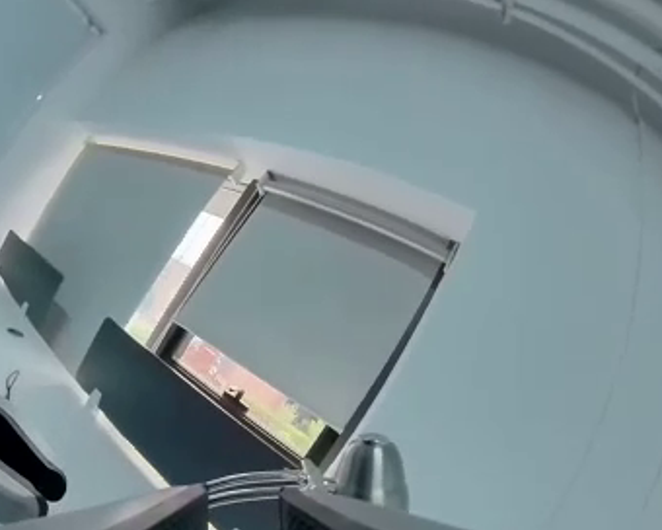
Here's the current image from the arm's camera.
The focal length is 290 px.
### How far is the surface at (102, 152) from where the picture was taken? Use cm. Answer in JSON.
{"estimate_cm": 140.5}

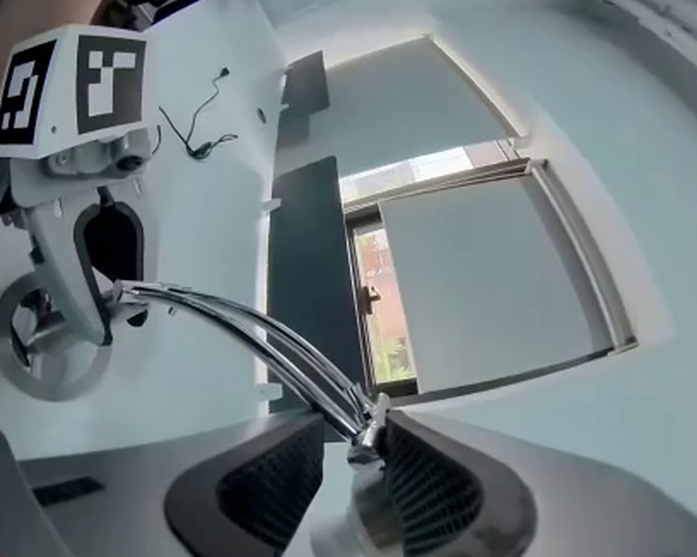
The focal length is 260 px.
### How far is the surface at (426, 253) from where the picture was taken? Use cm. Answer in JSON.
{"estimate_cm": 84.8}

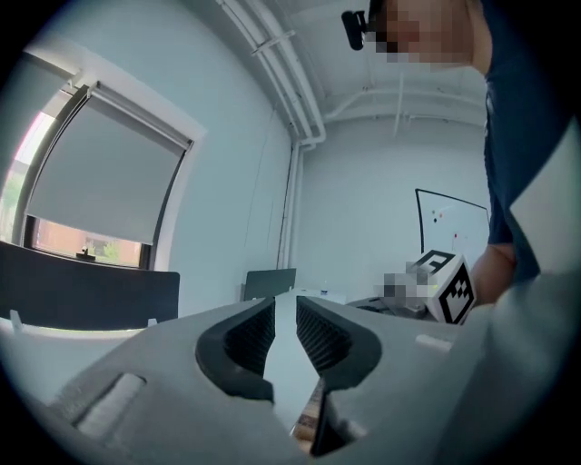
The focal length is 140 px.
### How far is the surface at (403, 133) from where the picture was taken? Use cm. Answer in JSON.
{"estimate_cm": 145.9}

